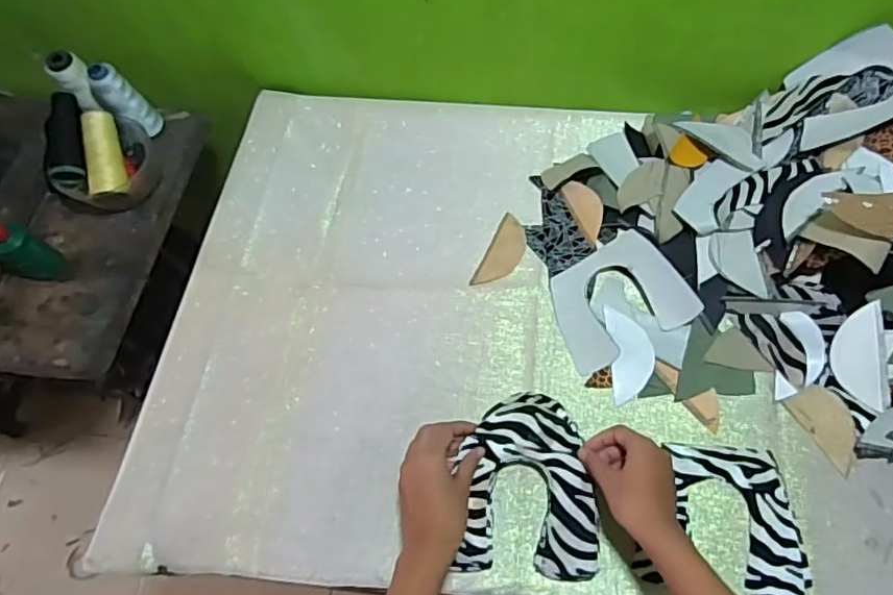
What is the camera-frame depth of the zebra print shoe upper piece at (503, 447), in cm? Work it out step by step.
Opposite edges: (541, 393), (541, 575)
True size parallel to the image plane: about 17.9 cm
Apparent size = 575 - 393 = 182 px
Focal length: about 620 px
Depth = focal length * true size / apparent size = 620 * 17.9 / 182 = 61.0 cm
